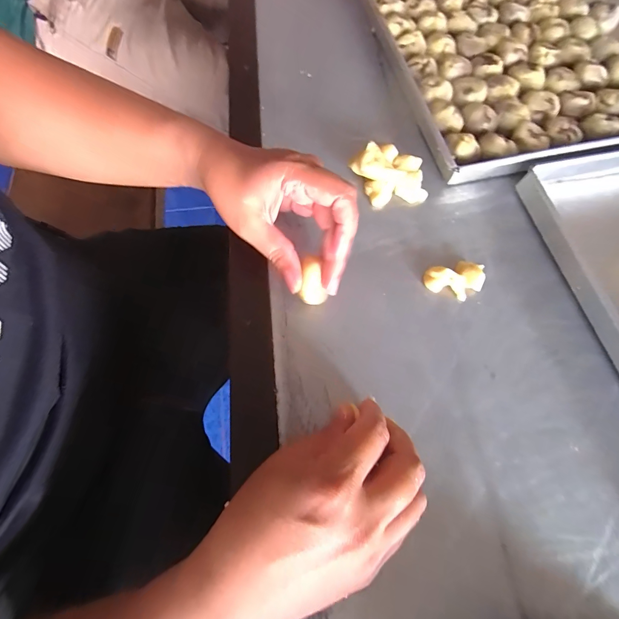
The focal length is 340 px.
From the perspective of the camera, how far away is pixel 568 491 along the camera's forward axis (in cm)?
25.6

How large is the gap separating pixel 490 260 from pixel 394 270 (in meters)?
0.098

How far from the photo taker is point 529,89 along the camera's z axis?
381 mm

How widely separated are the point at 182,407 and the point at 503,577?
1.077ft

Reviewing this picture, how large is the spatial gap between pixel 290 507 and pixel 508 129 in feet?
1.374

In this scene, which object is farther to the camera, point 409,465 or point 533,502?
point 533,502

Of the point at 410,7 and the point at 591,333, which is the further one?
the point at 410,7

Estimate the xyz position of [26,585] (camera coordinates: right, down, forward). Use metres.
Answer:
(-0.232, 0.226, 0.275)

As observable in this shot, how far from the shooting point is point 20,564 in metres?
0.280

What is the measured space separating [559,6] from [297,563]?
0.680 metres

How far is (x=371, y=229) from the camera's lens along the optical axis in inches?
13.17

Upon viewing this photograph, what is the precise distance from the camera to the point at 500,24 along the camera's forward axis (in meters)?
0.427

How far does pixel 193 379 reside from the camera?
1.311 ft

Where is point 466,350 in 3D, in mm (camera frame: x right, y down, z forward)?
(138, 36, 296)

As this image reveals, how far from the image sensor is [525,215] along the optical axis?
0.350 meters

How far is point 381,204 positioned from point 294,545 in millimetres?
298

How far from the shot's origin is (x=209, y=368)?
406 mm

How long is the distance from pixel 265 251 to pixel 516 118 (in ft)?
1.036

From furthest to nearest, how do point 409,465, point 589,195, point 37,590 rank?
point 589,195 → point 37,590 → point 409,465

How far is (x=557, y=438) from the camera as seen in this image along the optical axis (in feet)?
0.890

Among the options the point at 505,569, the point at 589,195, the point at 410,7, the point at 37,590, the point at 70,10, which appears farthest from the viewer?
the point at 70,10

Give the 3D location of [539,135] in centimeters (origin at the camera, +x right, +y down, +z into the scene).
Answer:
(24.2, -18.4, 35.4)

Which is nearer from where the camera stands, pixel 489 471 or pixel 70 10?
pixel 489 471
